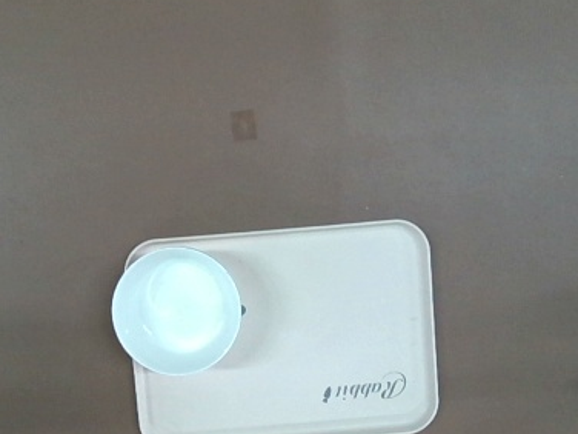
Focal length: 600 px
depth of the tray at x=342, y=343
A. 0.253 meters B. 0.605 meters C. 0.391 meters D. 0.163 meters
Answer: B. 0.605 meters
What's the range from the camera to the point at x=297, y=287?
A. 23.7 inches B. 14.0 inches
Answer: A. 23.7 inches
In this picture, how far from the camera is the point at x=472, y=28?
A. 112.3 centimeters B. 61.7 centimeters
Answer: B. 61.7 centimeters
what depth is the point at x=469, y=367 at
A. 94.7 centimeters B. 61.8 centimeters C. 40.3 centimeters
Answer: B. 61.8 centimeters
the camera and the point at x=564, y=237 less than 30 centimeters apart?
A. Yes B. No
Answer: B. No
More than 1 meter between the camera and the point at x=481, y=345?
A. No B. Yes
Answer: A. No
